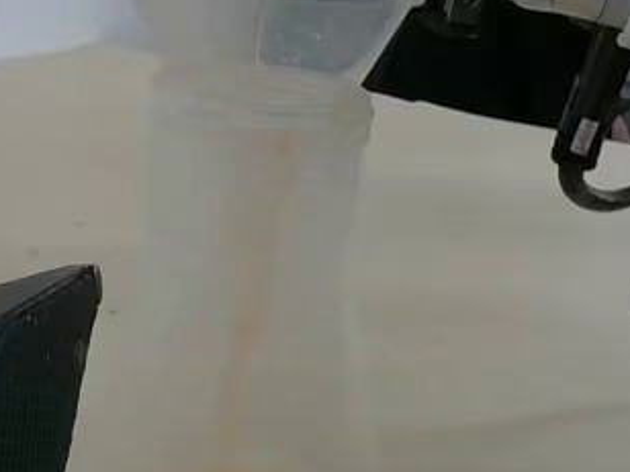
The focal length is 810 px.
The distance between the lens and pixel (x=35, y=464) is 8 centimeters.
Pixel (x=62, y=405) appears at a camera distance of 9 centimeters.
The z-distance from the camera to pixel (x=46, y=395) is 8 centimeters.
